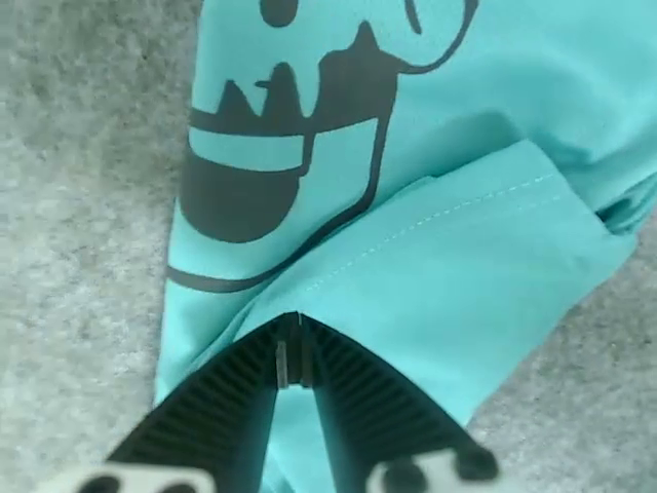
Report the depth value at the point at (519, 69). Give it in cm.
12.4 cm
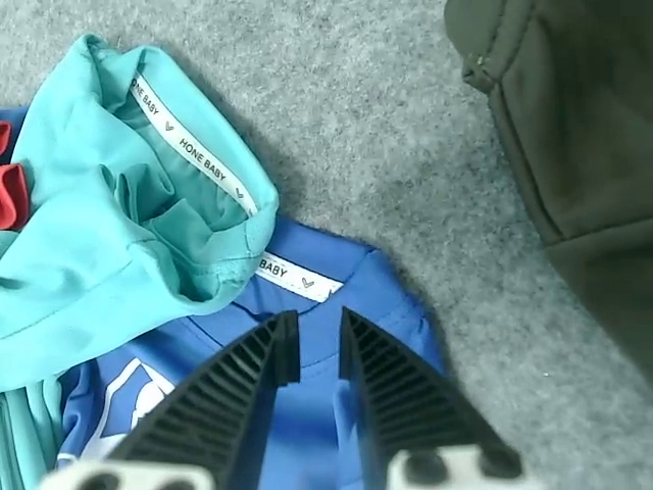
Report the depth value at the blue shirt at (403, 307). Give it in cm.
16.2 cm
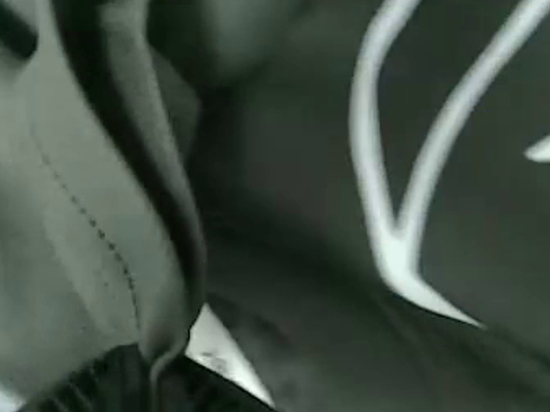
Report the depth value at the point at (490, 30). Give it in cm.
13.0 cm
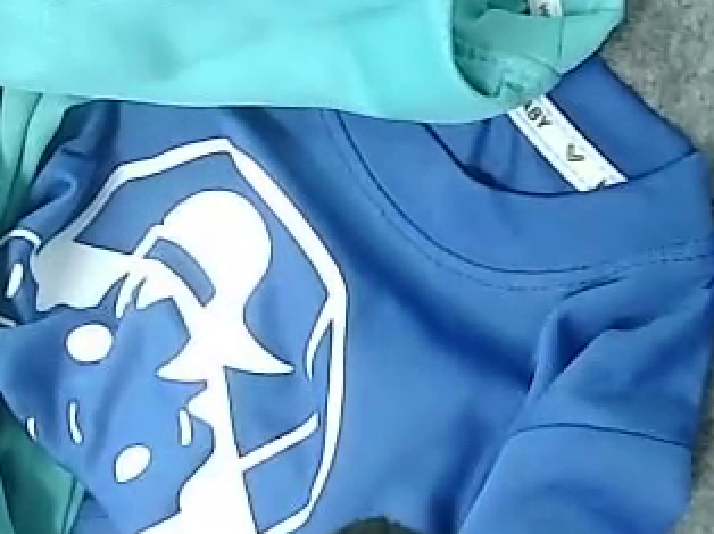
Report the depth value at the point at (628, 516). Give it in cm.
23.3 cm
